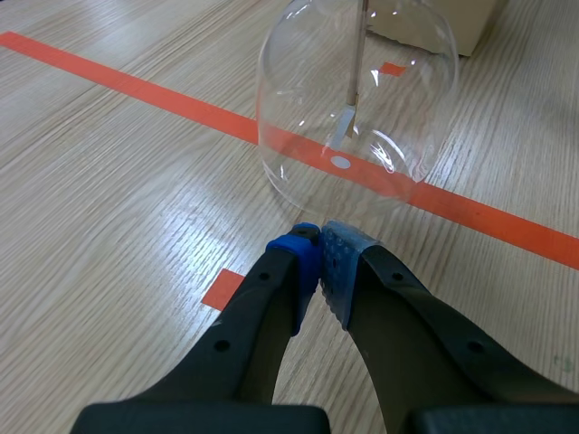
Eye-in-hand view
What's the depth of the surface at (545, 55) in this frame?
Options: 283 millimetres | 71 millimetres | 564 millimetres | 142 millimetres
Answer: 283 millimetres
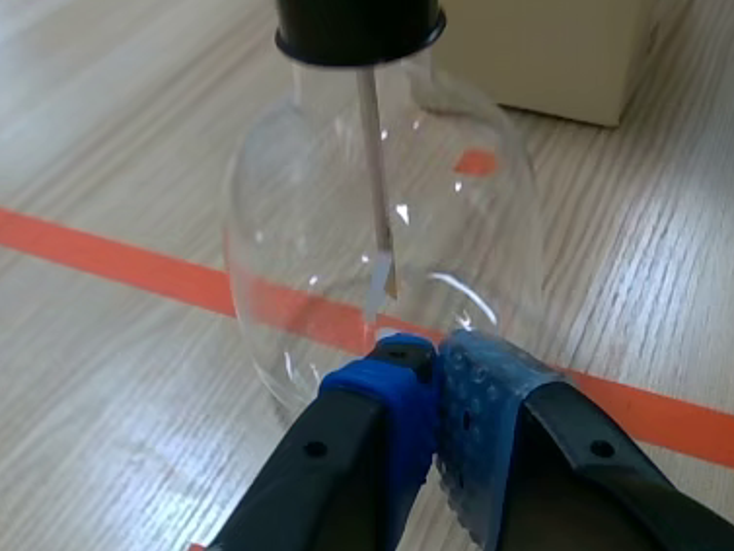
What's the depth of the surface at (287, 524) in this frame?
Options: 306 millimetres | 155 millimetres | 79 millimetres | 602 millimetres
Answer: 79 millimetres
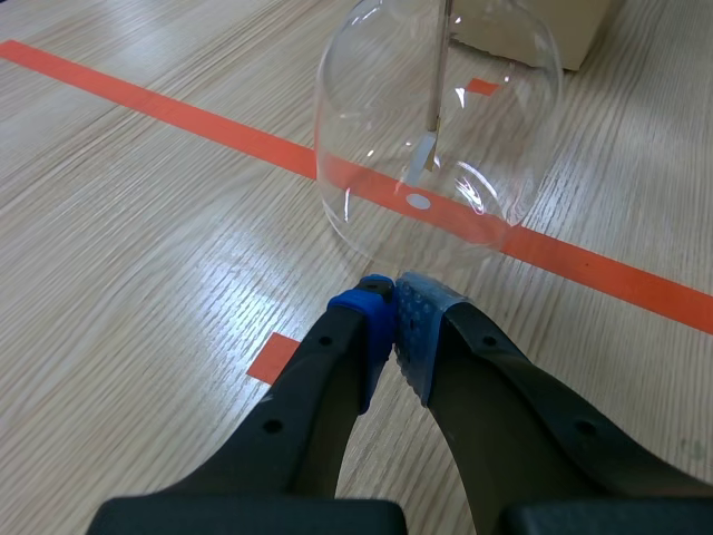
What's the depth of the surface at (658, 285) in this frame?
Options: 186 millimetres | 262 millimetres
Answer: 186 millimetres
